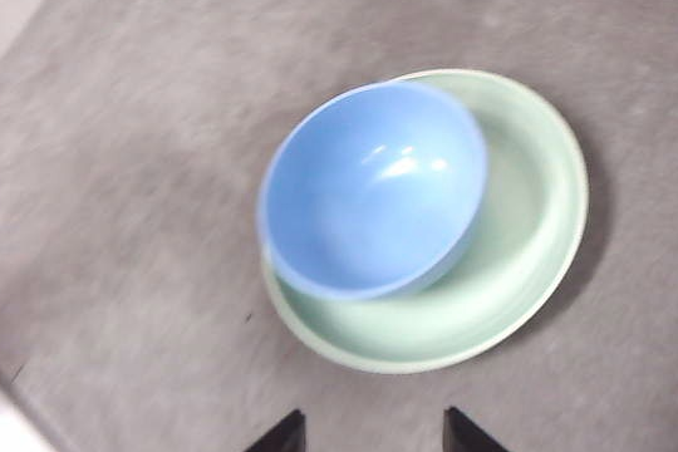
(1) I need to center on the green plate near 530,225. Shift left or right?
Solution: right
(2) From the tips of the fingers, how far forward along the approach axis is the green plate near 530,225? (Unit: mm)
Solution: 212
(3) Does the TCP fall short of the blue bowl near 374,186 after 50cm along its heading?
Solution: nope
